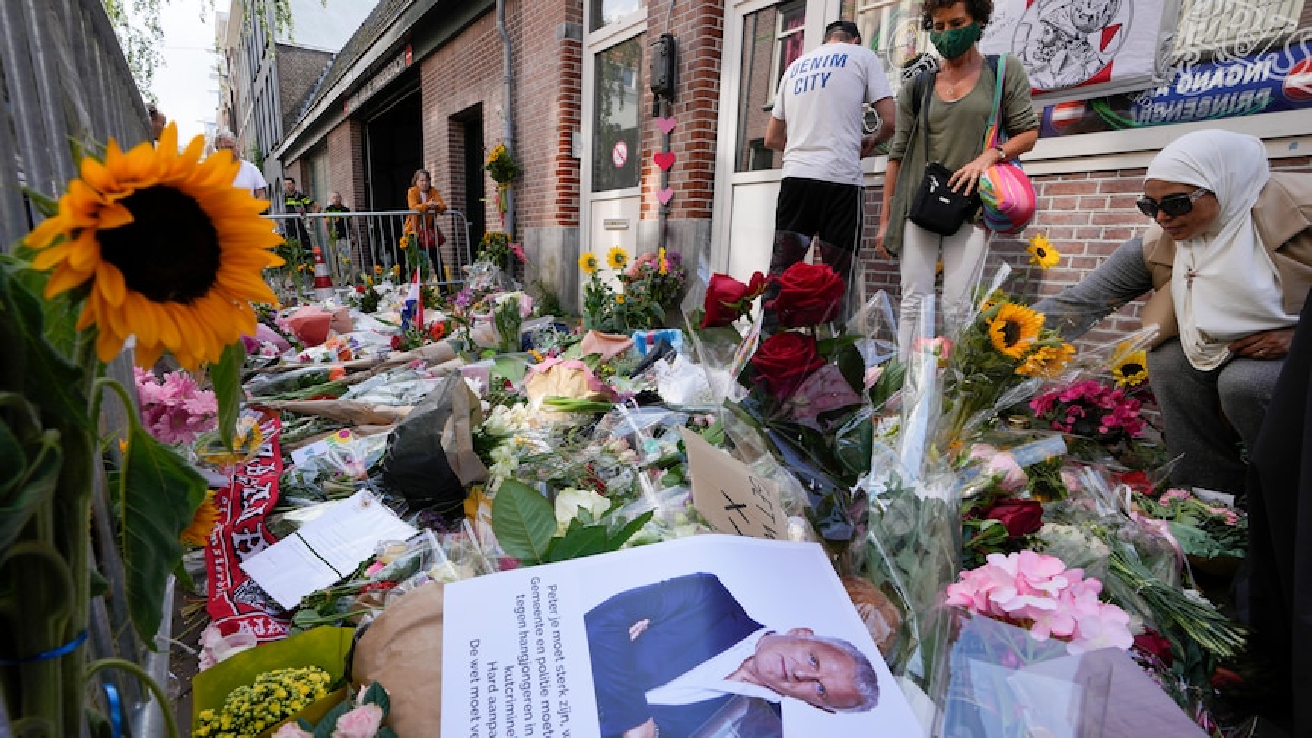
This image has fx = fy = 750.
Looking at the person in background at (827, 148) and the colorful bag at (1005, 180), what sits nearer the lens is the colorful bag.
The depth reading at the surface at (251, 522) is 1.76 m.
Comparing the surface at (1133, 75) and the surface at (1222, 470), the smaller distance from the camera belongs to the surface at (1222, 470).
